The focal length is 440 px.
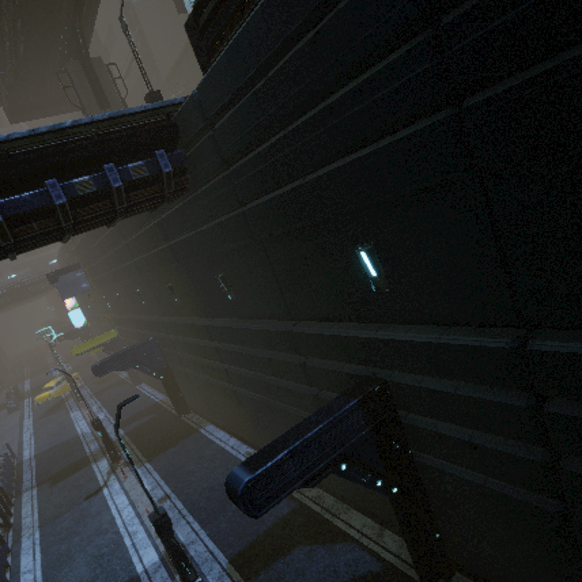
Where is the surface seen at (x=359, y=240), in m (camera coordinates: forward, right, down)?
(7.92, 1.24, -0.90)

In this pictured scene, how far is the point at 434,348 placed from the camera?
23.6ft

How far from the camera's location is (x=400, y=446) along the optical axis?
8.64 metres

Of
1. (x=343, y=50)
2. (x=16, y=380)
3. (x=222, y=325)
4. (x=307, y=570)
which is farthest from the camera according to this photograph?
(x=16, y=380)

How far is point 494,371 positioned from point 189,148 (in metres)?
9.28

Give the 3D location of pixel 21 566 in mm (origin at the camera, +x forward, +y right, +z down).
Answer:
(15877, -10236, 10462)

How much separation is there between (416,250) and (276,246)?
4.08 metres

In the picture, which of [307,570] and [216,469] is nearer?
[307,570]

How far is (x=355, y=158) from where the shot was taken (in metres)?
6.93

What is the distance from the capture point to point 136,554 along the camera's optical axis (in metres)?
14.1

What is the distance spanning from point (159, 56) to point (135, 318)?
2927 cm

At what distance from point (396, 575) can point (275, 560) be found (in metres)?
3.47

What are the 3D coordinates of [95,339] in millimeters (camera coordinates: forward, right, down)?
(33289, -15087, 3794)

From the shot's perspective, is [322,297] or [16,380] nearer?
[322,297]

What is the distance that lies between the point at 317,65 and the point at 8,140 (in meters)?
6.76

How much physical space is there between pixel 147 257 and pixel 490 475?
1548 centimetres

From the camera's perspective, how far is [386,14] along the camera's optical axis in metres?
5.58

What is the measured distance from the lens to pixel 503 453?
689 cm

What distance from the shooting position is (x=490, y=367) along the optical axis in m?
6.44

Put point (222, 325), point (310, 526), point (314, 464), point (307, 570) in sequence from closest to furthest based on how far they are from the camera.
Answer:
point (314, 464) < point (307, 570) < point (310, 526) < point (222, 325)

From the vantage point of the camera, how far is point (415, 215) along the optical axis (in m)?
6.71

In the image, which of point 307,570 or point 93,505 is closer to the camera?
point 307,570

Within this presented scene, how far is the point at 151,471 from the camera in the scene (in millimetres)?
19475
